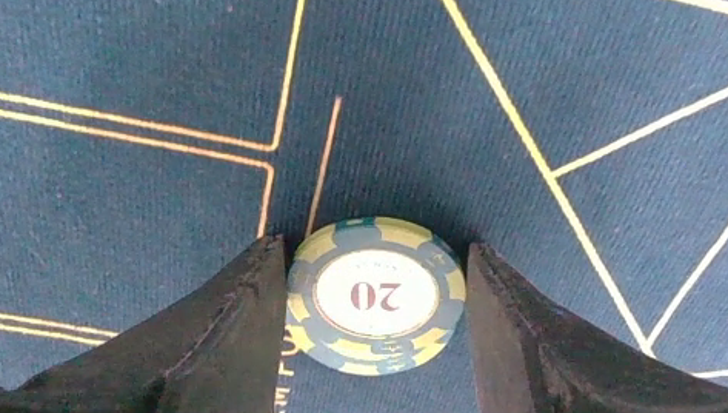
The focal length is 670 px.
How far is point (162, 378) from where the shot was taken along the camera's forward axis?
0.245 feet

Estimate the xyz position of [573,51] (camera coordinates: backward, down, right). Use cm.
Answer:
(-11.9, -2.8, 3.8)

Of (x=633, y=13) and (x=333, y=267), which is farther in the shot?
(x=333, y=267)

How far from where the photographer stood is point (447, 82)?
0.407ft

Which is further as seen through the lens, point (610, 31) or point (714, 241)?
point (714, 241)

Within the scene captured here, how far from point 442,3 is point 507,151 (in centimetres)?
3.4

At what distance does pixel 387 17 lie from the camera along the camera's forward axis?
117 millimetres

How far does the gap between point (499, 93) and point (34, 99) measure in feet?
0.294

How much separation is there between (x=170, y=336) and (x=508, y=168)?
7.5 centimetres

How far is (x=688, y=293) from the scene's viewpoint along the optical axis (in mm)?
155

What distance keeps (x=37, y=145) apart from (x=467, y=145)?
0.087m

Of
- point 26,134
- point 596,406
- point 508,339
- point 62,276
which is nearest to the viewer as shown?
point 596,406

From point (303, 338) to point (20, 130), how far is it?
74 mm

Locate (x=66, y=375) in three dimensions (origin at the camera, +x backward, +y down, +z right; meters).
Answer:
(-0.077, 0.019, -0.034)

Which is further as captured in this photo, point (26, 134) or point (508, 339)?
point (26, 134)

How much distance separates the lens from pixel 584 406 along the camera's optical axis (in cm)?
6.6

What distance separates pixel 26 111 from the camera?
13.1cm

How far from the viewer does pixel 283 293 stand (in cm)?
15.0

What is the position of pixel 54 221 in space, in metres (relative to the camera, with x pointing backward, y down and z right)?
(-0.147, 0.003, -0.068)

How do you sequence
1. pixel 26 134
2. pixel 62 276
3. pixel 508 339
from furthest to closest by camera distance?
1. pixel 62 276
2. pixel 26 134
3. pixel 508 339

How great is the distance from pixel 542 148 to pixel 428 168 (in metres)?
0.023

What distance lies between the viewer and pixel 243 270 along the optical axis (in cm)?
12.3

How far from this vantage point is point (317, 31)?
119 mm
